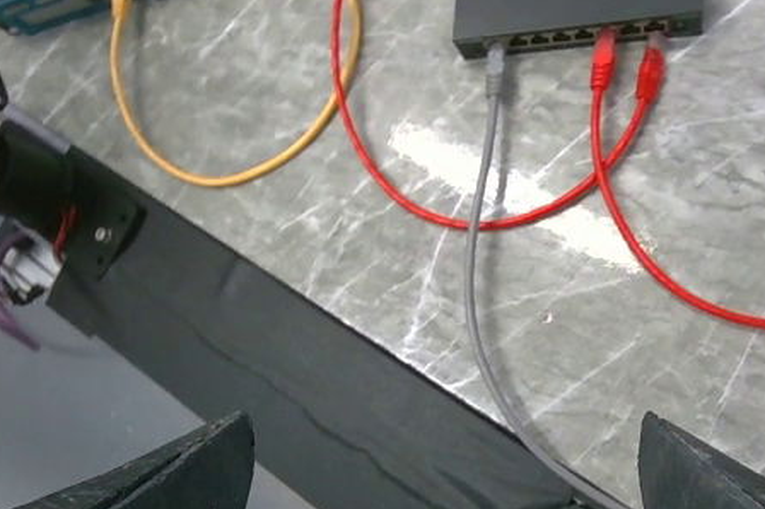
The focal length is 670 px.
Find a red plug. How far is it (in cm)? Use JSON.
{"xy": [607, 41], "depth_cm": 41.7}
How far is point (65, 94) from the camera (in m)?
0.603
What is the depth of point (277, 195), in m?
0.509
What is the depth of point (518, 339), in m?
0.432
